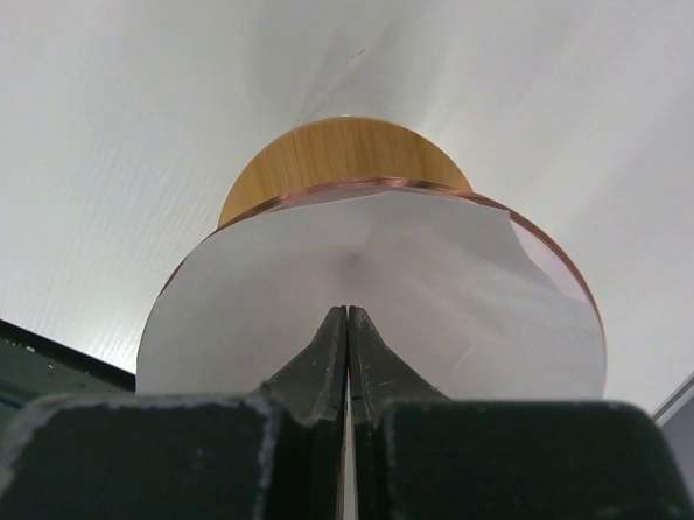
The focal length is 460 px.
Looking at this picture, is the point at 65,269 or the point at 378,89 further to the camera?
the point at 65,269

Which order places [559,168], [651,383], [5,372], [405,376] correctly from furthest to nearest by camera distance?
[651,383], [5,372], [559,168], [405,376]

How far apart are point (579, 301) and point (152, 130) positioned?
0.302 m

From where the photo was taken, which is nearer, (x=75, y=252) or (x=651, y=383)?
(x=75, y=252)

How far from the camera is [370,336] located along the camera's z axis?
112 mm

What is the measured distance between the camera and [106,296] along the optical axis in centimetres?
36.1

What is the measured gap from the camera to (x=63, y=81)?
302 millimetres

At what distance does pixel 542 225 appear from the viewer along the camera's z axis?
0.357 metres

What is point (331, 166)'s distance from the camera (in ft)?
0.624

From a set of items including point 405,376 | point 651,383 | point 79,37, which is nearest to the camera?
point 405,376

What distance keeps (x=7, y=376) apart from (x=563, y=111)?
0.488 meters

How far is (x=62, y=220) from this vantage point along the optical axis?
33.6 centimetres

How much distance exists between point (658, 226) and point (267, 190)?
1.087 ft

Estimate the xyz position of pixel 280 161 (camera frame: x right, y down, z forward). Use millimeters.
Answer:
(-27, -41, 189)

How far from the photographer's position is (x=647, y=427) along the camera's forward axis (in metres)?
0.033

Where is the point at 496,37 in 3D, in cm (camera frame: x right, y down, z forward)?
(10.1, -15.0, 30.5)

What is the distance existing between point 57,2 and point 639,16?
37.9 centimetres

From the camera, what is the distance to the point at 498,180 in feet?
1.121

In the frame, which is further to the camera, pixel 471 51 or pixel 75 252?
pixel 75 252

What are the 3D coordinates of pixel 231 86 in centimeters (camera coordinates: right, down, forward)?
(-7.8, -11.7, 30.9)

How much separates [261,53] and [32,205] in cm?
20.1

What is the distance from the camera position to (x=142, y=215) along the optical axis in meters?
0.338

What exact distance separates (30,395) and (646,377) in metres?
0.551
